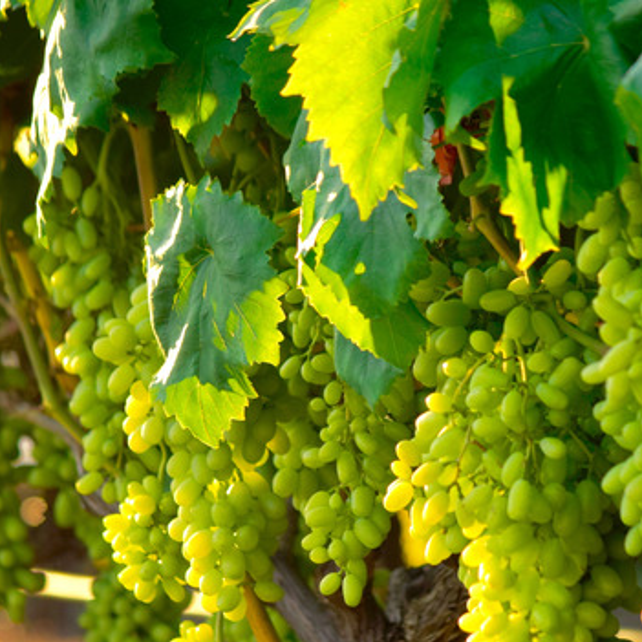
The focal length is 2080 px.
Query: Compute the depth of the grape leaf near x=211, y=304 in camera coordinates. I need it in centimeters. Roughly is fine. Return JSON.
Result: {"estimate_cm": 117}
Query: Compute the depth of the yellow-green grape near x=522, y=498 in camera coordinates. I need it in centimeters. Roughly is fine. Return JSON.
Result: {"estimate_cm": 106}
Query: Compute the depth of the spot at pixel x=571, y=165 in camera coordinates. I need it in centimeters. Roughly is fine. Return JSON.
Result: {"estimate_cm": 100}
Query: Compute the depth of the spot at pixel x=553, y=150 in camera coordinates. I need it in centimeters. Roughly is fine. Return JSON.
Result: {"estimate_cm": 100}
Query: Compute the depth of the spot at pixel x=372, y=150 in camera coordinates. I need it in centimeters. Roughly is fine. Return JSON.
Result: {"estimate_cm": 103}
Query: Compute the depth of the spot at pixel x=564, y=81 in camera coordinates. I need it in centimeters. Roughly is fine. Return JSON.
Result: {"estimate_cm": 100}
